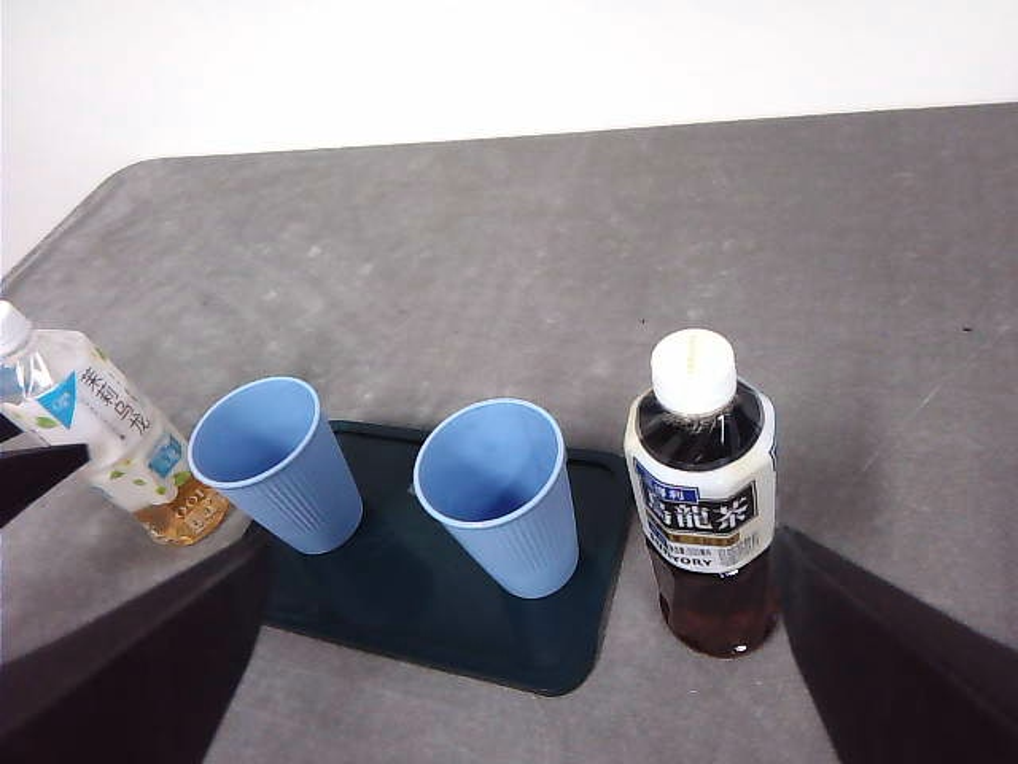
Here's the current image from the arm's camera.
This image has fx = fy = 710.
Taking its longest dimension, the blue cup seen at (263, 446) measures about 5 in.
